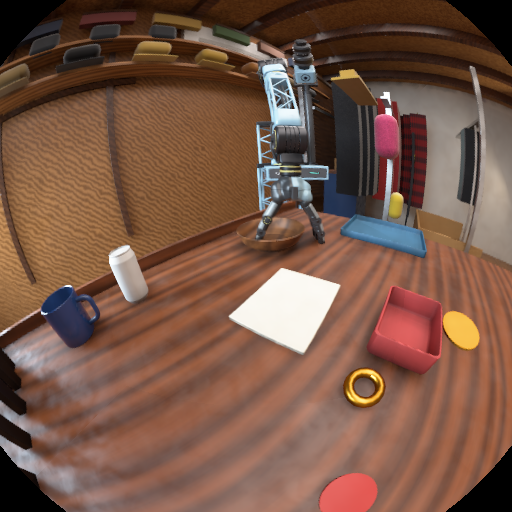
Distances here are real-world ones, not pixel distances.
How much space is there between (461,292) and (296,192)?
50.4cm

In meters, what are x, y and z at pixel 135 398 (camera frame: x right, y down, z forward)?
(-0.164, 0.194, 0.173)

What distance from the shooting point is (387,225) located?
64.0cm

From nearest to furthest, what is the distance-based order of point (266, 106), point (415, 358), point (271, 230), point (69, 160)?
point (415, 358)
point (271, 230)
point (69, 160)
point (266, 106)

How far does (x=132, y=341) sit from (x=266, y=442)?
0.267 metres

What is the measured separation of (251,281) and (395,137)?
1.020 m

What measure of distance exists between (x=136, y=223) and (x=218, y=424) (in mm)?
1450

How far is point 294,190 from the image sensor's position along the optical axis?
44.7cm

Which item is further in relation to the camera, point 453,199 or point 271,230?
point 453,199

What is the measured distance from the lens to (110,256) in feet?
0.985

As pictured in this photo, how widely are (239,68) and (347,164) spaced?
62.18 inches

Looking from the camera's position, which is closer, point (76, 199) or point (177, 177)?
point (76, 199)

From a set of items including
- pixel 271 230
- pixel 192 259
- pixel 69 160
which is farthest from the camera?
pixel 69 160

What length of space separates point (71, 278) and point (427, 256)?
6.373 ft

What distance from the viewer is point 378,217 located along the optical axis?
329.7 cm

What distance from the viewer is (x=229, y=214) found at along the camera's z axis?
1.880 meters

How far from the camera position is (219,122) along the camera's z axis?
1447 mm

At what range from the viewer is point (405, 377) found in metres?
0.168

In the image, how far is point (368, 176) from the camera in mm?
1820

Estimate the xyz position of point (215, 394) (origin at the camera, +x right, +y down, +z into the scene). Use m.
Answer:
(-0.051, 0.174, 0.194)

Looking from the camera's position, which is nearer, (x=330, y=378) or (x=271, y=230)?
(x=330, y=378)

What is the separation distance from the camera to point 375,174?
73.15 inches

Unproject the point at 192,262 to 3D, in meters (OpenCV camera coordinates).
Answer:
(-0.174, 0.018, 0.507)
